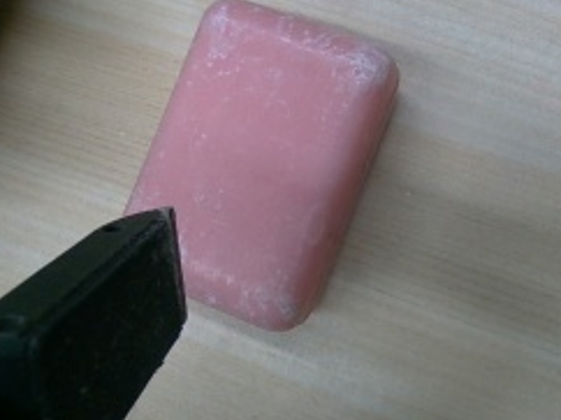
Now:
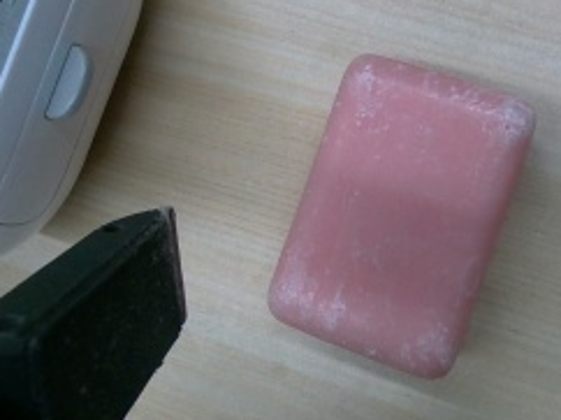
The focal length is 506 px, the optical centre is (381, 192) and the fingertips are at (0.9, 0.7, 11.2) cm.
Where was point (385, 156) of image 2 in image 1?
[235, 99]
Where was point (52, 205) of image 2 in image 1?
out of view
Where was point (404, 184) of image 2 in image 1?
[252, 128]
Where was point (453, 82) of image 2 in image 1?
[308, 26]
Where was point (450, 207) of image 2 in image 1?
[296, 152]
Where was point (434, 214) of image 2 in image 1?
[280, 159]
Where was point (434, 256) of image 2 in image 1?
[278, 202]
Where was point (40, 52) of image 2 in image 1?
out of view
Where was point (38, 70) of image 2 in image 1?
out of view
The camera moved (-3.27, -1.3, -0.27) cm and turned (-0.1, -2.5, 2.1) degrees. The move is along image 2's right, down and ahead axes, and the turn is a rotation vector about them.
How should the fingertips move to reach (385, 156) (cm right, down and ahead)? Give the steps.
Same point in image 1: (235, 99)
Lens distortion: small
Corrected for the turn = (235, 99) rotated by (0.1, 2.5, -2.1) degrees = (255, 104)
Parallax in x = 255 - 385 = -130 px
Pixels from centre = 255 - 381 = -126 px
Depth = (focal length * move right - pixels from centre * move ahead) / parallax = (506 * (-3.27) - (-126) * (-0.27)) / (-130) = (-1654.62 - 34.02) / (-130) = -1688.64 / (-130) = 13.0 cm
Right of the camera = (x - centre x) * depth / focal length = (385 - 381) * 13.0 / 506 = 0.1 cm
Down from the camera = (y - centre y) * depth / focal length = (156 - 192) * 13.0 / 506 = -0.9 cm
From the fingertips = (right, down, depth) - fingertips = (0.1, -0.9, 13.0) - (0.9, 0.7, 11.2) = (-0.8, -1.6, 1.8) cm
Between the fingers? no
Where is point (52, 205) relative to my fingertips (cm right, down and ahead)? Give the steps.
Same point in image 1: out of view, so can't triangulate
Depth by eye ~ 14.2 cm
Right of the camera = (x - centre x) * depth / focal length = (52 - 381) * 14.2 / 506 = -9.2 cm
Down from the camera = (y - centre y) * depth / focal length = (205 - 192) * 14.2 / 506 = 0.4 cm
From the fingertips = (right, down, depth) - fingertips = (-9.2, 0.4, 14.2) - (0.9, 0.7, 11.2) = (-10.1, -0.3, 3.0) cm
Between the fingers? no
